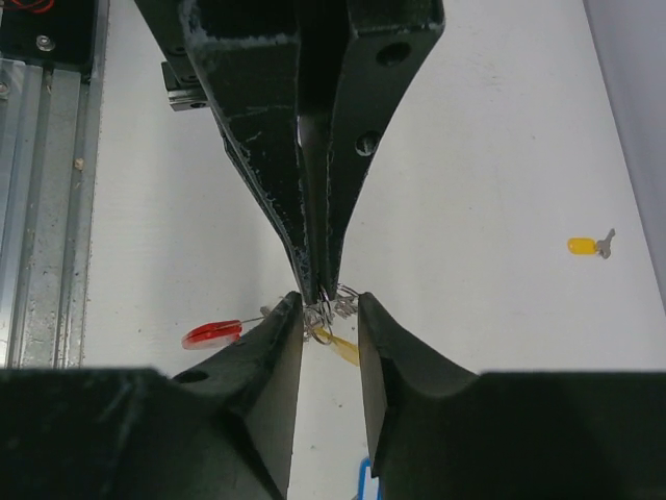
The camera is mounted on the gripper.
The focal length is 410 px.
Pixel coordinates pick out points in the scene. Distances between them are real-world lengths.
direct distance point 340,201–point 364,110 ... 35 mm
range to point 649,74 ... 605 mm
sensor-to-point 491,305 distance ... 459 mm
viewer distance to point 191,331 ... 342 mm
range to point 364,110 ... 105 mm
